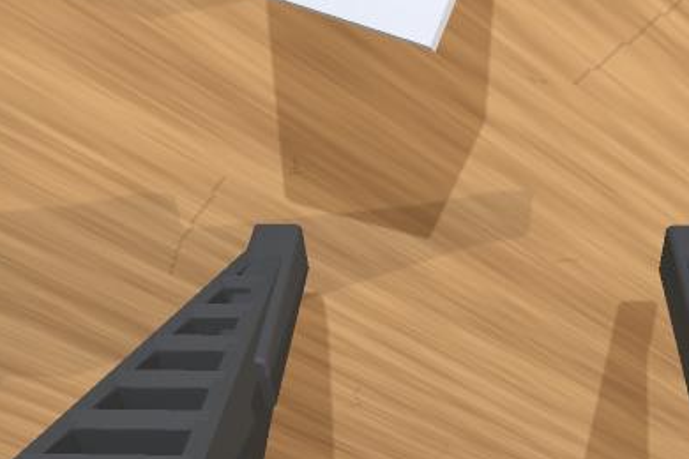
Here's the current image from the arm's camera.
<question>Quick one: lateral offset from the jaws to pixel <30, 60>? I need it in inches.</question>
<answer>left 3.2in</answer>
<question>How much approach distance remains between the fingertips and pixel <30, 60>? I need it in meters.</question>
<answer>0.015m</answer>
